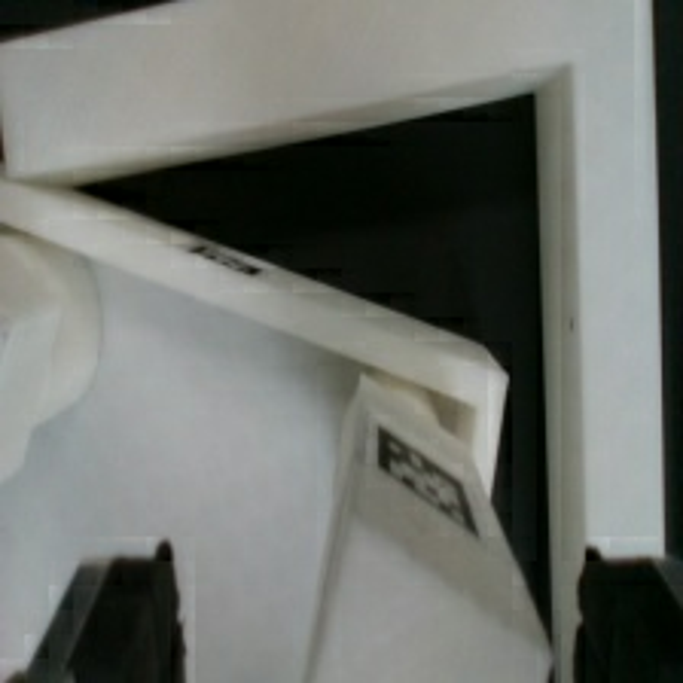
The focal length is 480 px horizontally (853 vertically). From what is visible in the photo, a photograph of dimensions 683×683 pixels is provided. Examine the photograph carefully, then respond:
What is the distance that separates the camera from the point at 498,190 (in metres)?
0.152

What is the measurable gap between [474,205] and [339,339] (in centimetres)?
5.5

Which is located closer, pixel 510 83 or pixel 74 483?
pixel 510 83

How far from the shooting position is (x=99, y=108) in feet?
0.415

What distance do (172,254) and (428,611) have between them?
98 mm

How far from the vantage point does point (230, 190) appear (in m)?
0.157

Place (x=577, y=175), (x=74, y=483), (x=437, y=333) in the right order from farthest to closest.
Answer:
(x=74, y=483) > (x=437, y=333) > (x=577, y=175)

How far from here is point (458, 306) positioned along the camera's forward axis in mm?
155

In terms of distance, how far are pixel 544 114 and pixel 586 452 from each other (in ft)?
0.185

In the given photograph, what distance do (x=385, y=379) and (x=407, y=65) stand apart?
46 mm

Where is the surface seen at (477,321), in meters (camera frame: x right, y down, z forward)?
(0.042, -0.003, 0.155)

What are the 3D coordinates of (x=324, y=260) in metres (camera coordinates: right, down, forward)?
(-0.007, -0.014, 0.156)

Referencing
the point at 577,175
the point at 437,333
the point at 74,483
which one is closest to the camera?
the point at 577,175

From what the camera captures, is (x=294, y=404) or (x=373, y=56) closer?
(x=373, y=56)

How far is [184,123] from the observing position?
0.127 m

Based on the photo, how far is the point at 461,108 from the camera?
147 mm

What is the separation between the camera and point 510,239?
0.152 metres

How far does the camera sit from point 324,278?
15.7cm

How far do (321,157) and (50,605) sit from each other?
0.425ft

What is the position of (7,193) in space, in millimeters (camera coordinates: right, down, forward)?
(-96, -23, 137)

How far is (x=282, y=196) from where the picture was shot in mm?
156

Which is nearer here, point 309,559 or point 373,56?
point 373,56

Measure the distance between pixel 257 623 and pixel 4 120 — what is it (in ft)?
0.370
